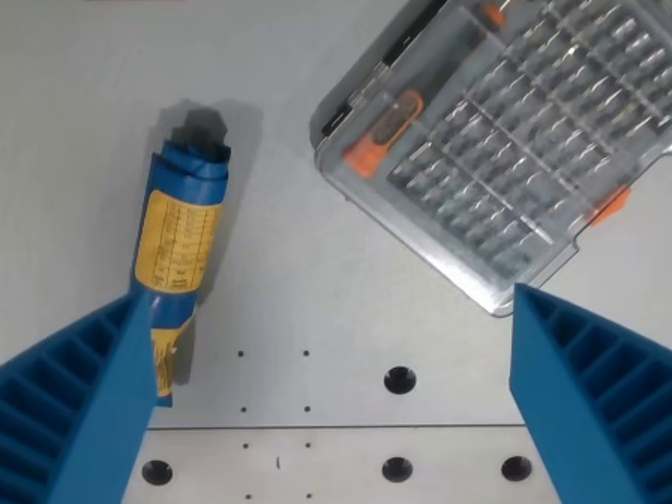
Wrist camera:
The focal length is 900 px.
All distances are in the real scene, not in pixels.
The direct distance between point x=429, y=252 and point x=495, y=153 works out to 6.0 centimeters.
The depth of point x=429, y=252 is 46.2 centimeters.
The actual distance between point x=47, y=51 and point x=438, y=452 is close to 30.2 centimeters.
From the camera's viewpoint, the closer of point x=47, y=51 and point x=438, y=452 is point x=47, y=51.
